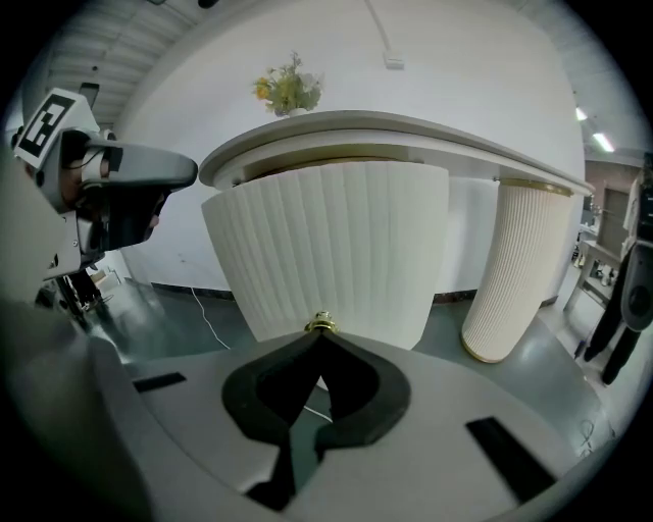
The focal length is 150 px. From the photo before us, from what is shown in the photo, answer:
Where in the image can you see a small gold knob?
[321, 324]

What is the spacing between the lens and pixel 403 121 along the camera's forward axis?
0.111m

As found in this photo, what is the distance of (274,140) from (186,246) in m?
1.362

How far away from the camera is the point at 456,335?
1.939ft

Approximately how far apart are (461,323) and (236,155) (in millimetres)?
1095

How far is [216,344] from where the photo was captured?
28.19 inches

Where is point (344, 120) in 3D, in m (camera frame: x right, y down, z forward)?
(0.016, -0.121, 0.110)

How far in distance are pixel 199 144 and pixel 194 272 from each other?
3.261 ft

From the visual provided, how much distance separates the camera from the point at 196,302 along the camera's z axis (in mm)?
1069

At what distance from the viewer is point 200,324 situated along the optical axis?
0.851 meters

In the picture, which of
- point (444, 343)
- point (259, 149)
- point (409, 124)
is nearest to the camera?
point (409, 124)

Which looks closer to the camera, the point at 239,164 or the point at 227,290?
the point at 239,164

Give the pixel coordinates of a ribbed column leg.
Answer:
(515,270)

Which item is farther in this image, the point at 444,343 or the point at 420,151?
the point at 444,343

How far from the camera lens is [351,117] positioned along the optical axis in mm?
107

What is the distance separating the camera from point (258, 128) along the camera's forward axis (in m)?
0.110

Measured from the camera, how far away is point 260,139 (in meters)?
0.121

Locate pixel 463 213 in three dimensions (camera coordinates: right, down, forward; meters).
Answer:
(0.695, -0.218, 0.610)
